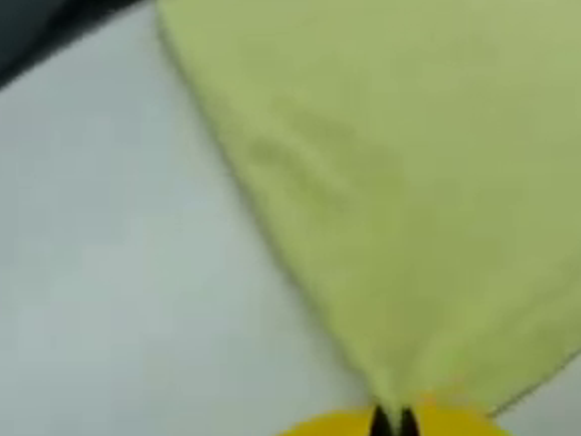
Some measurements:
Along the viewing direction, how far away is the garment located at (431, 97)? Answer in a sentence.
In this image, the depth of the garment located at (431, 97) is roughly 168 millimetres.
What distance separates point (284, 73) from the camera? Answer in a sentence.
The camera sees point (284, 73) at a depth of 172 millimetres.
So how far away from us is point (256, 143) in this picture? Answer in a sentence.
The distance between the camera and point (256, 143) comes out to 157 millimetres.
